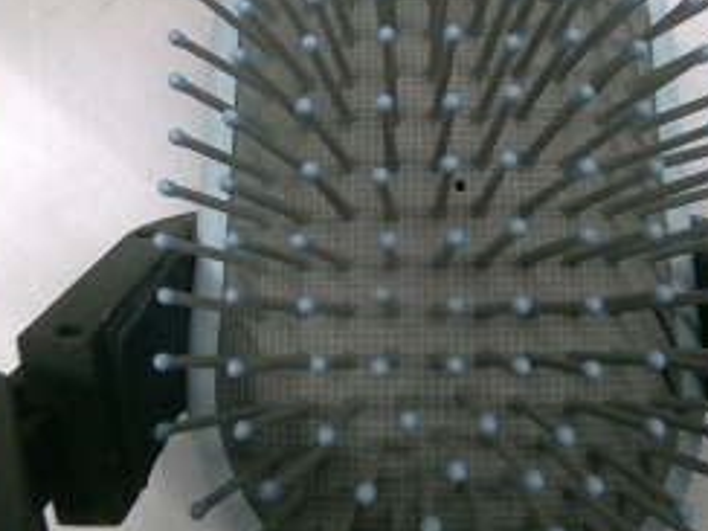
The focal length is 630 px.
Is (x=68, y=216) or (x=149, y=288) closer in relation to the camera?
(x=149, y=288)

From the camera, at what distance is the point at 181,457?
0.325 feet

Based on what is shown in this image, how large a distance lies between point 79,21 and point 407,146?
78 mm

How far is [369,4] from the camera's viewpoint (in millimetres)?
86

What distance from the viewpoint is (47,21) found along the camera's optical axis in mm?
122

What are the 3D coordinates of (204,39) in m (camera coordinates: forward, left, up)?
(0.120, 0.028, 0.043)

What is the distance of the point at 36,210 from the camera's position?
115 millimetres

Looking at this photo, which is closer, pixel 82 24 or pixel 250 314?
pixel 250 314

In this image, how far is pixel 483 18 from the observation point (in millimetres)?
83

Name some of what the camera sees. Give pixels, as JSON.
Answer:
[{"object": "brush", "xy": [457, 250]}]

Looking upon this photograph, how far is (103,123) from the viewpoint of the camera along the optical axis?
118mm

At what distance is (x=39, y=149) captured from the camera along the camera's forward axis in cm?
11.7

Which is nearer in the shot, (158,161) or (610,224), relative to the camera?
(610,224)

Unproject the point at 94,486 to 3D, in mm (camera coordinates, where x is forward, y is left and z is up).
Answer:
(63, 25, -21)

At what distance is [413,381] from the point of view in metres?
0.076

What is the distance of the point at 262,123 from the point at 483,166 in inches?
1.14

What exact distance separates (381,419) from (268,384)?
1.5 centimetres
